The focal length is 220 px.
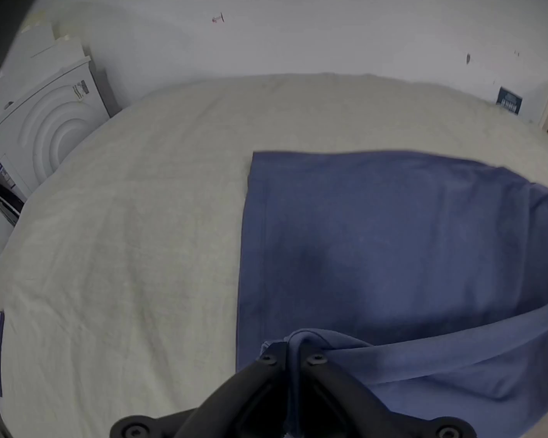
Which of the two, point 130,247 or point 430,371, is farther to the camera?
point 130,247

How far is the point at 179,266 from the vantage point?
0.595 ft

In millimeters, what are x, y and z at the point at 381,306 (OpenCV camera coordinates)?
(78, 62, 137)

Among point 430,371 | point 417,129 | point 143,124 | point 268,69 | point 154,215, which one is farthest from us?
point 268,69

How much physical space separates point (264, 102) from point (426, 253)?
417mm

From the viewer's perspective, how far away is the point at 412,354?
9.9 centimetres

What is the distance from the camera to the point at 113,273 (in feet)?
0.610

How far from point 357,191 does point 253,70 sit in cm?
81.9

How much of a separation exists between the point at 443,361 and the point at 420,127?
385 mm

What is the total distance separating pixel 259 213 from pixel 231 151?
0.433ft

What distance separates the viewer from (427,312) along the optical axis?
0.127 m

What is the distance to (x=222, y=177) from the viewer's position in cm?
25.5

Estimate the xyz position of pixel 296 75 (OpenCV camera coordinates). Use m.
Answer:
(0.065, -0.484, 0.637)

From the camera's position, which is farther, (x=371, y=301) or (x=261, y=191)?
(x=261, y=191)

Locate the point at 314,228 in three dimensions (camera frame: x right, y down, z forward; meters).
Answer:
(0.036, 0.008, 0.190)

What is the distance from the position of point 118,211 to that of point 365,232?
0.296 meters

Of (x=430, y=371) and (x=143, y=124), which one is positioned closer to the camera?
(x=430, y=371)

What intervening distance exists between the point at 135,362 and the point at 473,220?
1.171 feet

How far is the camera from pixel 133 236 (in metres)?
0.213

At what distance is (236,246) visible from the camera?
0.188 metres

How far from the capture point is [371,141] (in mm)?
284

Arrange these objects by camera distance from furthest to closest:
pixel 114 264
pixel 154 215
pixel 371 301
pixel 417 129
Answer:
1. pixel 417 129
2. pixel 154 215
3. pixel 114 264
4. pixel 371 301

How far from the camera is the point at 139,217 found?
0.760 feet
